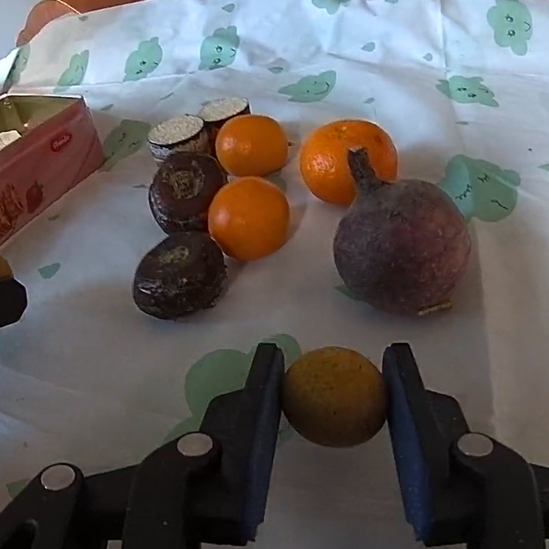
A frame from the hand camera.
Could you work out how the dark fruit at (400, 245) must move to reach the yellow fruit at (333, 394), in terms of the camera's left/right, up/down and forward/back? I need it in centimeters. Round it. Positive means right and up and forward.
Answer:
(-2, -3, -4)
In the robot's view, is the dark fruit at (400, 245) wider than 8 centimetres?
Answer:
no
